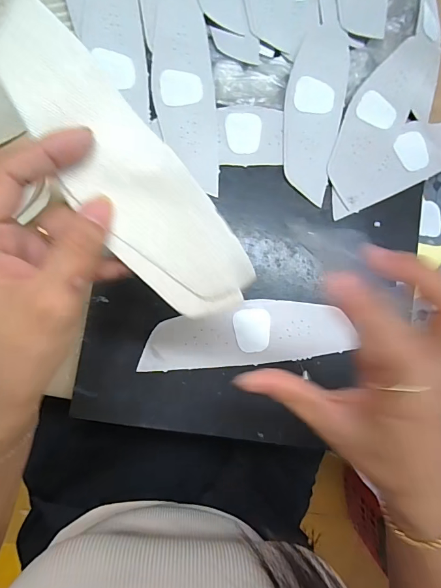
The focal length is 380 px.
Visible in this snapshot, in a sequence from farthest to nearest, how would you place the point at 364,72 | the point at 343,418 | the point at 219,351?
the point at 364,72 → the point at 219,351 → the point at 343,418

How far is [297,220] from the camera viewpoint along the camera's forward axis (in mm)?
354

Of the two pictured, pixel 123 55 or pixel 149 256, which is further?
pixel 123 55

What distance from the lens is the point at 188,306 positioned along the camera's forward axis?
216 mm

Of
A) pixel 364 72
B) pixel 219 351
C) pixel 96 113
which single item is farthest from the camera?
pixel 364 72

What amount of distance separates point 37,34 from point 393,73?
0.341 meters

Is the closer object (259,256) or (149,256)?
(149,256)

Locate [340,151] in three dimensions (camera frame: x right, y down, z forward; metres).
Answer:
(0.115, -0.137, 0.361)

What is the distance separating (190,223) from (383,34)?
32.7 cm

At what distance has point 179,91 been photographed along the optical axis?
13.64 inches

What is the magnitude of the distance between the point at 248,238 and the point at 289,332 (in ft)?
0.311

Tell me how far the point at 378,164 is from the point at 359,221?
2.35 inches

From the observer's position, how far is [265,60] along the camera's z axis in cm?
36.7

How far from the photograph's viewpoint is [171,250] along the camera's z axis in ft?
0.665

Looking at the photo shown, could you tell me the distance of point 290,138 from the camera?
35.6cm

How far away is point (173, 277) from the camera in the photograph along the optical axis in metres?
0.207

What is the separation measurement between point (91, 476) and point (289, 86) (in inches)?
17.43

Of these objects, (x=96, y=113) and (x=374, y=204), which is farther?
(x=374, y=204)

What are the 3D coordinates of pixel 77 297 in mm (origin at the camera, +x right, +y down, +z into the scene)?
(-65, 2, 169)

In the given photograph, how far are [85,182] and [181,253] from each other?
0.060 meters

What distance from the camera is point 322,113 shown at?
1.182 feet

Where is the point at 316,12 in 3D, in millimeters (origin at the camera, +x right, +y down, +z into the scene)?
(99, -289, 385)

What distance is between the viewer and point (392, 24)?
0.372 m
